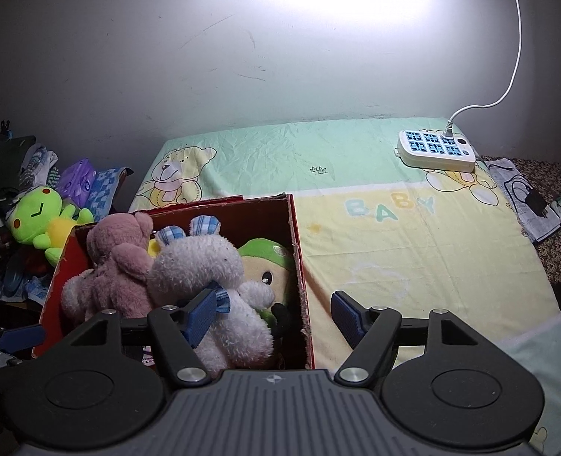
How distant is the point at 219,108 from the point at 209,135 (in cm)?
7.0

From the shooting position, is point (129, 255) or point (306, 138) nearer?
point (129, 255)

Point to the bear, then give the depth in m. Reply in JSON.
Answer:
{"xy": [118, 260], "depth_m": 0.200}

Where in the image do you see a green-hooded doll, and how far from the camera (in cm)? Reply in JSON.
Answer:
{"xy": [271, 260], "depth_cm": 24.9}

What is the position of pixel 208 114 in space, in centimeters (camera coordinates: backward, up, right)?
(-60.8, 27.1, -17.2)

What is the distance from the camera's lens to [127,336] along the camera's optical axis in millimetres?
79

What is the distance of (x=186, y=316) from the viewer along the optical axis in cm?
9.7

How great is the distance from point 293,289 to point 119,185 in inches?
21.73

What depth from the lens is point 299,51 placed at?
1.637 ft

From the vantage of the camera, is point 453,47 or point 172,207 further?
point 453,47

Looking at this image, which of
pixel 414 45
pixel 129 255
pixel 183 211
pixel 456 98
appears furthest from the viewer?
pixel 456 98

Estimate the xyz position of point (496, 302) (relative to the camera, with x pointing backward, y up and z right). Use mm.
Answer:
(-290, -104, 303)

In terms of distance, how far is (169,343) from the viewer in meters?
0.069

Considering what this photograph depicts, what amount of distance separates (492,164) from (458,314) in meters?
0.592

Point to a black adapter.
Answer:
(535, 201)

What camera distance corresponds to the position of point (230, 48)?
491 millimetres

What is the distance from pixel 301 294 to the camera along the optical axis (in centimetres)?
20.7

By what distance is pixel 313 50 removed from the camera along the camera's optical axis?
0.497 meters

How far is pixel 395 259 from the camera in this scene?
361 mm

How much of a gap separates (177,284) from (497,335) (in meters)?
0.380

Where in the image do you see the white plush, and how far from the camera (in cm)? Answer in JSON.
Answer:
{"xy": [208, 279], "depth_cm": 19.1}
